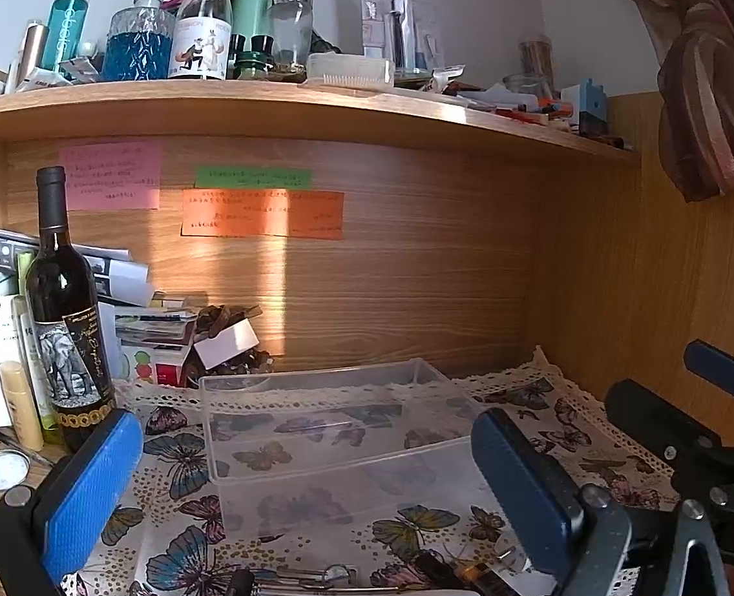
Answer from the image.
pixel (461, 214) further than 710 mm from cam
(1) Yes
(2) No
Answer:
2
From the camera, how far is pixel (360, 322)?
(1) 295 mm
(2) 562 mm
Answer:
2
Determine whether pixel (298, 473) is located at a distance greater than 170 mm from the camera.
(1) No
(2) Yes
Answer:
2
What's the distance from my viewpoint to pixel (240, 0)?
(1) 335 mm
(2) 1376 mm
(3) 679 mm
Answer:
1
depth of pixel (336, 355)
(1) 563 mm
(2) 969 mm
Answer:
1
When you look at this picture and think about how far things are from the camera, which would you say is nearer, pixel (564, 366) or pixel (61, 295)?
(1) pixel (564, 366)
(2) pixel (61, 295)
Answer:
2
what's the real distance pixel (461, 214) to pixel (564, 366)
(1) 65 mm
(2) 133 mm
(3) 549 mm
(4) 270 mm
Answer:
4
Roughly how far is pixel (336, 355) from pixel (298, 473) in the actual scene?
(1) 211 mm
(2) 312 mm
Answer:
2
